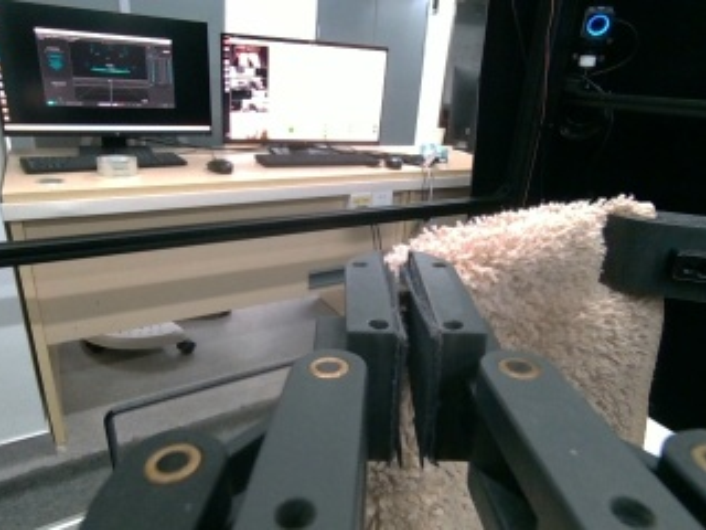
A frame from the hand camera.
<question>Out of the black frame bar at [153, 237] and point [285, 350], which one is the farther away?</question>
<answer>point [285, 350]</answer>
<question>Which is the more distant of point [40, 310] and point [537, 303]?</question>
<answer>point [40, 310]</answer>
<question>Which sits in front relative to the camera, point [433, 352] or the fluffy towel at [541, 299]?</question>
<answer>point [433, 352]</answer>
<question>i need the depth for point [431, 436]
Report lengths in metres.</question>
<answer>around 0.081 m</answer>
